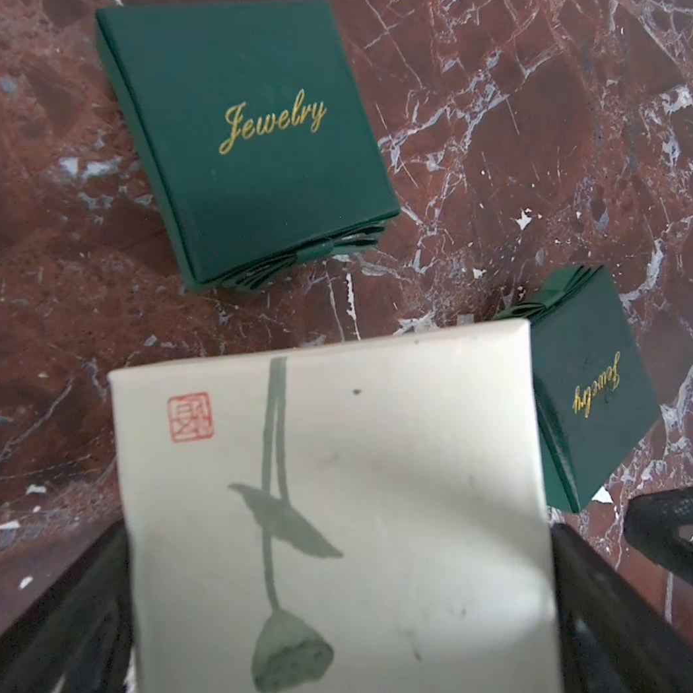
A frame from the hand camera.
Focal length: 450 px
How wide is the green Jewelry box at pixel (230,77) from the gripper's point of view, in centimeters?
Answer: 8.5 cm.
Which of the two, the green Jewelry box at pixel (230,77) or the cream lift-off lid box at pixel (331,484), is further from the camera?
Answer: The green Jewelry box.
